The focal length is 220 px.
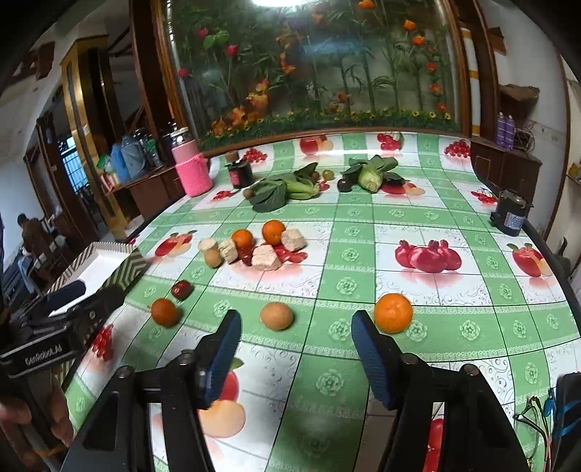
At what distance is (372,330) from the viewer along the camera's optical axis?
0.091 metres

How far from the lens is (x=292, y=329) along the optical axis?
0.644 feet

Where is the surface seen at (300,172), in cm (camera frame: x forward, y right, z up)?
(42.2, 1.6, 17.0)

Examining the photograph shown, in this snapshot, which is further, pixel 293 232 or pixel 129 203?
pixel 129 203

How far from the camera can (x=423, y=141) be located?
1.428 feet

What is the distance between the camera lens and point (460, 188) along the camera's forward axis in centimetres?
35.7

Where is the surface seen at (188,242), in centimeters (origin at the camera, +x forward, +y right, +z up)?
(35.5, -17.8, 2.7)

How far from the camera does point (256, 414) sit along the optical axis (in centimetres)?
13.7

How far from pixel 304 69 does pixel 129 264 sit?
1.300m

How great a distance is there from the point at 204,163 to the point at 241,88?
0.950 m

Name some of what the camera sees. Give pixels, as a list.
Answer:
- person (31, 236)

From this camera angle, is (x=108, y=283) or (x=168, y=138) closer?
(x=108, y=283)

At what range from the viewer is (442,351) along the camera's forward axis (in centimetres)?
14.5

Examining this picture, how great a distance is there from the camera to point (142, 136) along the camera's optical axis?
1.275 m

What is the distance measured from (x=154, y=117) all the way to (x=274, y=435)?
1.823 meters

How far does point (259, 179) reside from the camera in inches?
21.15

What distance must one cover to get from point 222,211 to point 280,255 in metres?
0.207

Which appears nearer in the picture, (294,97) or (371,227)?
(371,227)
